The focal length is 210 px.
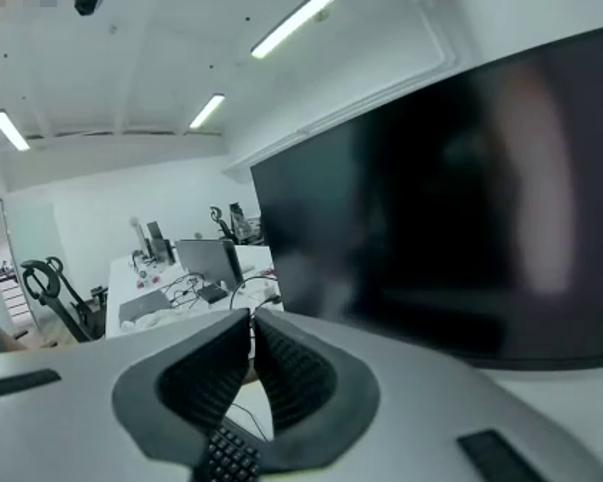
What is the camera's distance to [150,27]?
4.135 ft

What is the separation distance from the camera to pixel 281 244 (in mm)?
436

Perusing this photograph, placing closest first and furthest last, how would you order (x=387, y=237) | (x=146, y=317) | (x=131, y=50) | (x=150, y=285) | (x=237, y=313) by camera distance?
(x=237, y=313)
(x=387, y=237)
(x=146, y=317)
(x=150, y=285)
(x=131, y=50)

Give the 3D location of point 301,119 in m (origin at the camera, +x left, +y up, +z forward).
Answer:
(-0.060, 1.955, 3.150)

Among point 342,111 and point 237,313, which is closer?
point 237,313

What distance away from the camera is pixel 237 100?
138.80 inches

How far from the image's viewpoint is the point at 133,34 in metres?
1.22

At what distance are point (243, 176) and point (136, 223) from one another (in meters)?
3.25

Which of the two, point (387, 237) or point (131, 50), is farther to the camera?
point (131, 50)

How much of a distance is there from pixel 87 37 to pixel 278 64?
277.1cm

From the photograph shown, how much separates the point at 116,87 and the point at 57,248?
2.77m

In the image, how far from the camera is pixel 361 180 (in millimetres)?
290

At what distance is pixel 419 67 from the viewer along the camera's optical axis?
6.367 ft

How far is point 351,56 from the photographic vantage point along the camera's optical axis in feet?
7.48

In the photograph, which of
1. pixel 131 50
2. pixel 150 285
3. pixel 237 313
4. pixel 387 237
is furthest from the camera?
pixel 131 50

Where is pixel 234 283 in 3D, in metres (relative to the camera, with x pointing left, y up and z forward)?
(0.283, -0.189, 0.907)

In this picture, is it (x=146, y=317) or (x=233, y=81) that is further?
(x=233, y=81)

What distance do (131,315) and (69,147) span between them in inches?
155.23

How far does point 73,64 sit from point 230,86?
8.217 feet

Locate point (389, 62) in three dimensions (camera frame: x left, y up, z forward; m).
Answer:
(-1.213, 2.114, 2.085)

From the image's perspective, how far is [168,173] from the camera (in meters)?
3.58

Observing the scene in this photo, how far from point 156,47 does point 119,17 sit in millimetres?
660

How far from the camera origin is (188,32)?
5.140 ft
